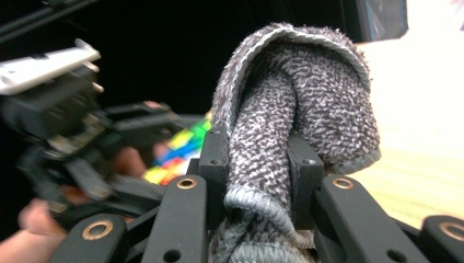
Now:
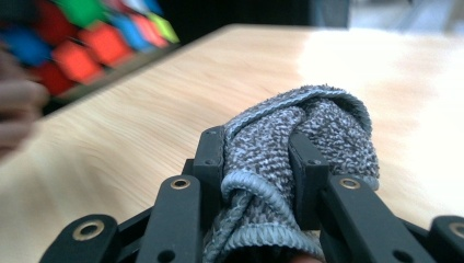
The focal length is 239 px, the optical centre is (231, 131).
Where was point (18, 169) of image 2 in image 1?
hidden
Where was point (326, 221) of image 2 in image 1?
on the gripper
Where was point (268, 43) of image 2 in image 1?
hidden
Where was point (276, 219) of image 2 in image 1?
moved
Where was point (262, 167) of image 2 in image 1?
moved
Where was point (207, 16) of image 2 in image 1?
hidden
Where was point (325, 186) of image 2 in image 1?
on the gripper
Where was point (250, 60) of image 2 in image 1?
hidden
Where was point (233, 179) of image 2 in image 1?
moved
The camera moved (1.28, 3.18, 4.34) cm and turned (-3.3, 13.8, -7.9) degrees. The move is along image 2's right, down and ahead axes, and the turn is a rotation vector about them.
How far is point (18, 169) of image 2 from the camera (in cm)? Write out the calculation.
Same point in image 1: hidden, so can't triangulate
Estimated depth ~ 29.7 cm
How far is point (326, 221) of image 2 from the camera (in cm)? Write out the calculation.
Same point in image 1: it moves with the camera, so can't triangulate
Estimated depth ~ 6.8 cm
